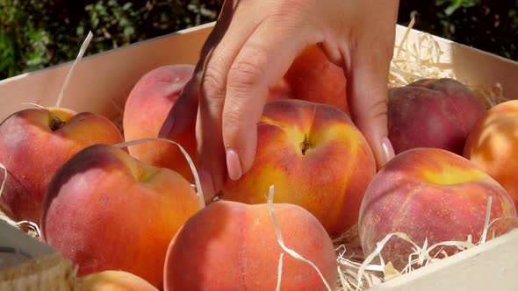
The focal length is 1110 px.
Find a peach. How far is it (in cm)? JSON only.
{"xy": [309, 162], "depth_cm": 54.5}
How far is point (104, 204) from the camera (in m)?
0.496
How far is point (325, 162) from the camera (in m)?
0.546
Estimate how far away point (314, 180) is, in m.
0.543
